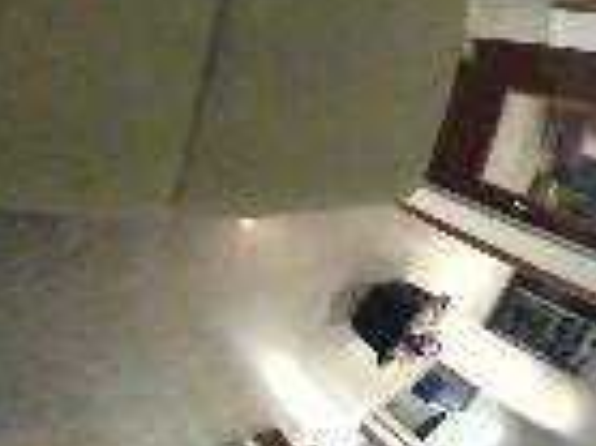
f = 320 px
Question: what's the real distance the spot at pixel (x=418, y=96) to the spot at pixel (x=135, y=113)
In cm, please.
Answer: 50.5 cm

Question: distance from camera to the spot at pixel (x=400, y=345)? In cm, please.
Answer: 179.1 cm

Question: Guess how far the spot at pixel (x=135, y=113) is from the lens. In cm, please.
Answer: 27.3 cm

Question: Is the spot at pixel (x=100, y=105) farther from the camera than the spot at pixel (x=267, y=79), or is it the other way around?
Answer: the spot at pixel (x=267, y=79)

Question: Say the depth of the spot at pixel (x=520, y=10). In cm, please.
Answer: 130.8 cm

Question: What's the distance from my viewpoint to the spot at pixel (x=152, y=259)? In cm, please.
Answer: 94.3 cm

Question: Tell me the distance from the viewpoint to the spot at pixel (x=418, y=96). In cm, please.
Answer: 57.3 cm

